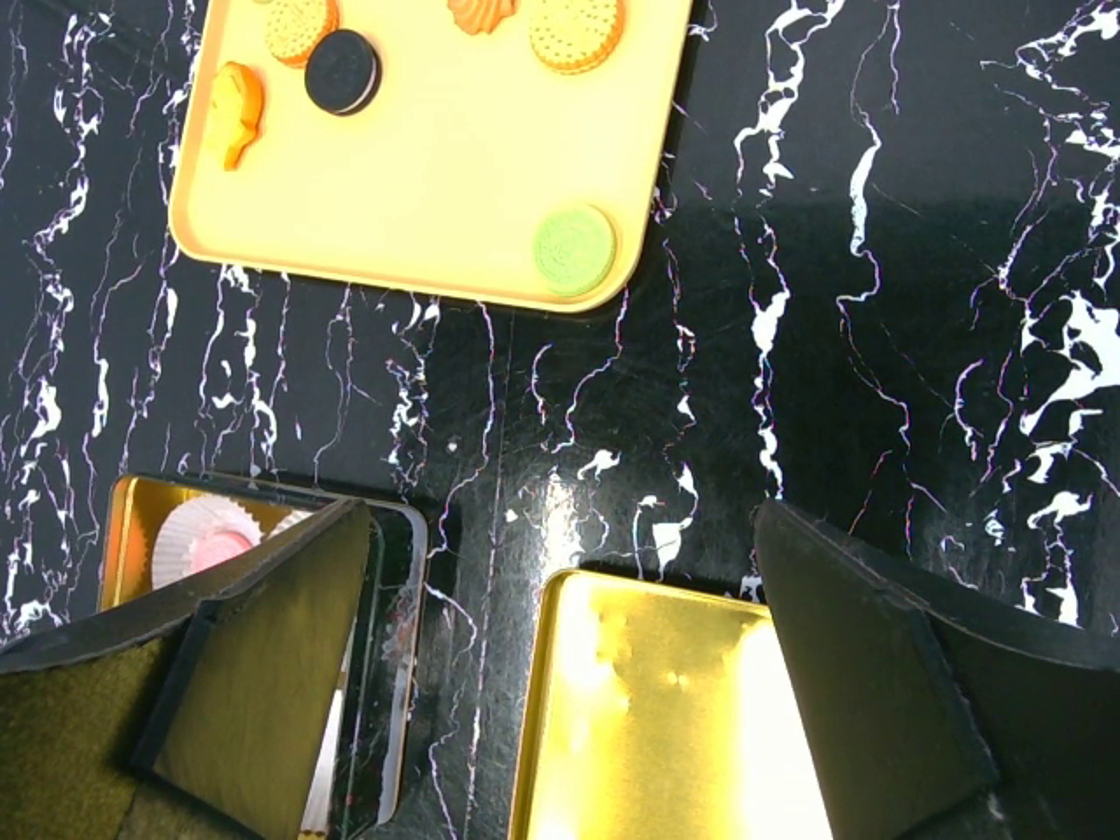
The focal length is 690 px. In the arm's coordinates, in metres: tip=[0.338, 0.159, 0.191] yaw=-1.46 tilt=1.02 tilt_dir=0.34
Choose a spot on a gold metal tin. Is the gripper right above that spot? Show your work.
Gold metal tin: at (662, 734)
Where the gripper would land: (703, 508)
Error right in the picture ≈ -0.023 m
Error up in the picture ≈ -0.104 m
Picture right, in the arm's axes = (cos(yaw), sin(yaw)) = (cos(-1.46), sin(-1.46)) = (0.111, -0.994)
Picture up, in the arm's axes = (-sin(yaw), cos(yaw)) = (0.994, 0.111)
Move = error right · picture right + error up · picture up = -0.023 · (0.111, -0.994) + (-0.104) · (0.994, 0.111) = (-0.106, 0.011) m
New position = tip + move = (0.338, 0.159) + (-0.106, 0.011) = (0.232, 0.170) m
Distance to move = √((-0.106)² + 0.011²) = 0.107 m
Lined up (within 0.02 m)? 0.107 ≥ 0.02, so no
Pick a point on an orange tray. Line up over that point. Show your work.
Orange tray: at (422, 191)
Where the gripper would land: (703, 508)
Error right in the picture ≈ -0.146 m
Error up in the picture ≈ 0.173 m
Picture right, in the arm's axes = (cos(yaw), sin(yaw)) = (cos(-1.46), sin(-1.46)) = (0.111, -0.994)
Picture up, in the arm's axes = (-sin(yaw), cos(yaw)) = (0.994, 0.111)
Move = error right · picture right + error up · picture up = -0.146 · (0.111, -0.994) + 0.173 · (0.994, 0.111) = (0.156, 0.164) m
New position = tip + move = (0.338, 0.159) + (0.156, 0.164) = (0.494, 0.323) m
Distance to move = √(0.156² + 0.164²) = 0.226 m
Lined up before the move (within 0.02 m)? 0.226 ≥ 0.02, so no
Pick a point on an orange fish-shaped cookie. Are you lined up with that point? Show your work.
Orange fish-shaped cookie: at (235, 91)
Where the gripper would land: (703, 508)
Error right in the picture ≈ -0.263 m
Error up in the picture ≈ 0.248 m
Picture right, in the arm's axes = (cos(yaw), sin(yaw)) = (cos(-1.46), sin(-1.46)) = (0.111, -0.994)
Picture up, in the arm's axes = (-sin(yaw), cos(yaw)) = (0.994, 0.111)
Move = error right · picture right + error up · picture up = -0.263 · (0.111, -0.994) + 0.248 · (0.994, 0.111) = (0.217, 0.289) m
New position = tip + move = (0.338, 0.159) + (0.217, 0.289) = (0.555, 0.448) m
Distance to move = √(0.217² + 0.289²) = 0.361 m
Lined up (within 0.02 m)? 0.361 ≥ 0.02, so no
